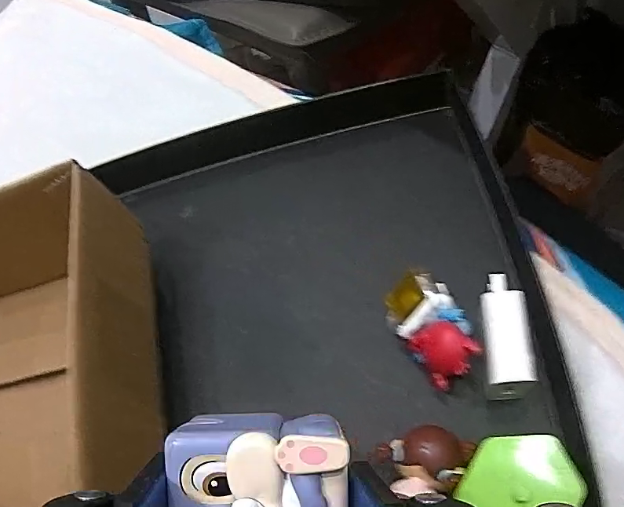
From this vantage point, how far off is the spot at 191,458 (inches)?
5 in
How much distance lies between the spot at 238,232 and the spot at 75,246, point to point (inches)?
5 in
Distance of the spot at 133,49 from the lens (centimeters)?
51 cm
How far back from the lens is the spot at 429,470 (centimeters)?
25 cm
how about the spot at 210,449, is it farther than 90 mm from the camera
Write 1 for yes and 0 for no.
1
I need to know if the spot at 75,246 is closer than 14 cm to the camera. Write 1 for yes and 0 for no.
0
